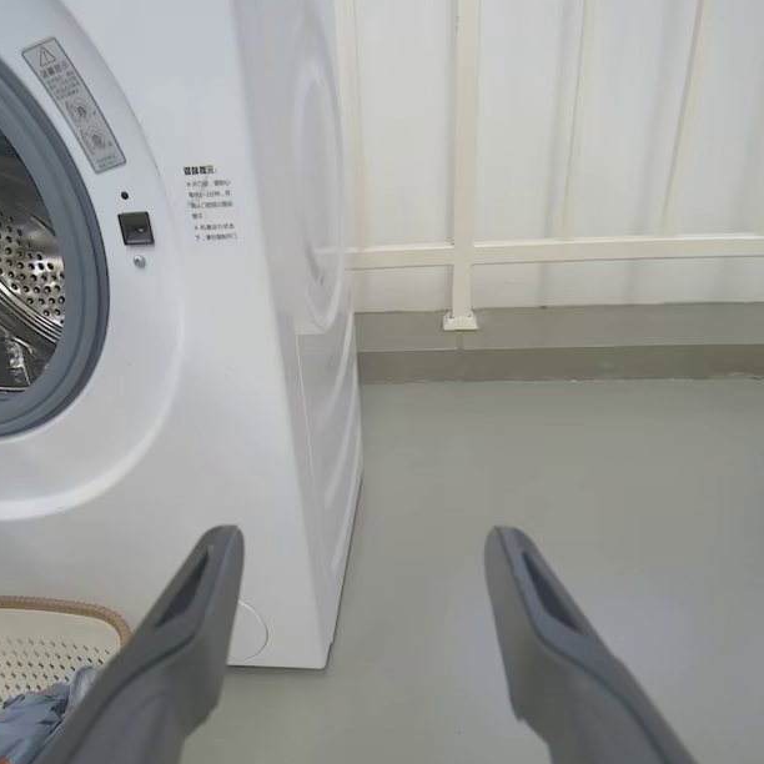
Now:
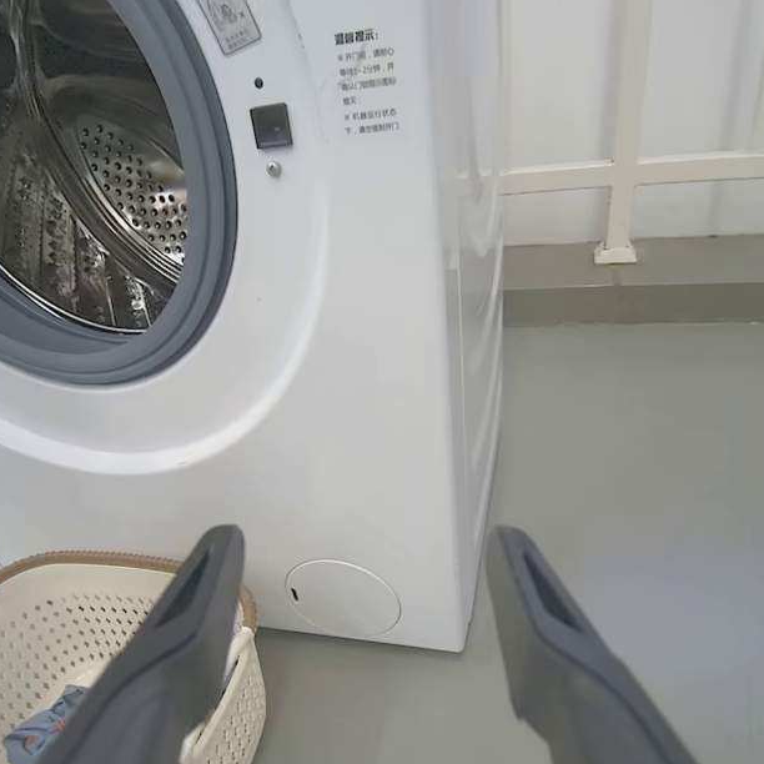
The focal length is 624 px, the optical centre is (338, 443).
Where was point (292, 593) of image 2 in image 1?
hidden
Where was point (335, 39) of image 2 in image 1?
[184, 171]
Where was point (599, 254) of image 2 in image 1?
[446, 321]
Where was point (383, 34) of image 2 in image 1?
[221, 170]
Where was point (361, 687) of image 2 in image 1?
[230, 708]
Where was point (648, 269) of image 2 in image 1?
[487, 334]
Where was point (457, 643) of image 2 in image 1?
[321, 662]
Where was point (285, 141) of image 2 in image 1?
[147, 240]
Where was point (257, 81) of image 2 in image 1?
[123, 194]
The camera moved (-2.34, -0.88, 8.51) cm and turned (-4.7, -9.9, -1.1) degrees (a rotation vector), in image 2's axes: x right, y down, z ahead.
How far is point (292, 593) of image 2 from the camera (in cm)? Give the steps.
Match in image 1: hidden, so can't triangulate
Depth by eye ≈ 55.5 cm
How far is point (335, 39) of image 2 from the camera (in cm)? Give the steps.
Match in image 1: (184, 171)
Lens distortion: small
Without the rotation = (184, 171) rotated by (4.7, 9.9, 1.1) degrees = (297, 114)
Parallax in y = 114 − 39 = 75 px
Pixels from centre = 114 − 443 = -329 px
Depth = (focal length × move down − pixels from centre × move ahead) / parallax = (624 × (-0.88) − (-329) × 8.51) / 75 = (-549.12 − (-2799.79)) / 75 = 2250.67 / 75 = 30.0 cm
